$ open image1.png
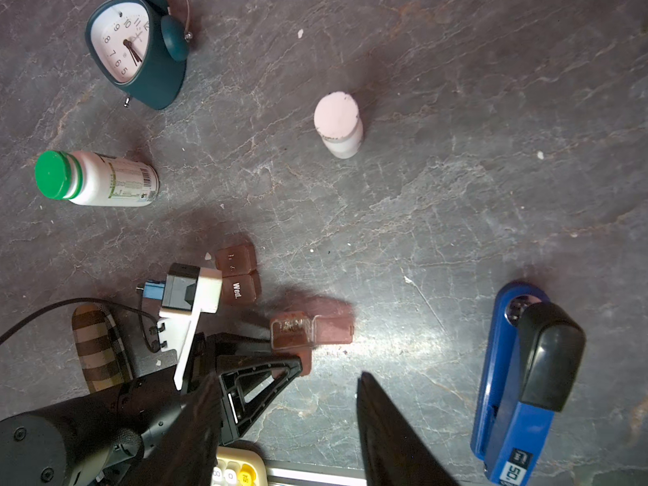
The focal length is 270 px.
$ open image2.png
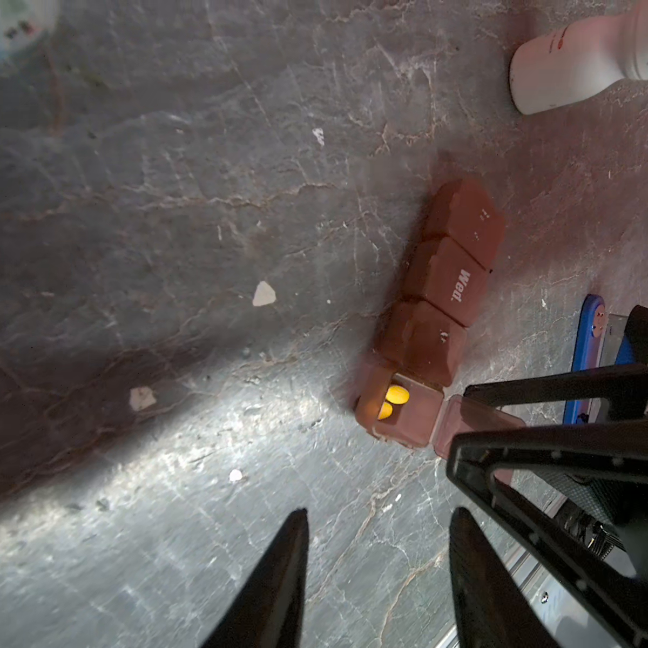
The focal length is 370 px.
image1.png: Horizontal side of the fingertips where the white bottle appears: left
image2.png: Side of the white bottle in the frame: right.
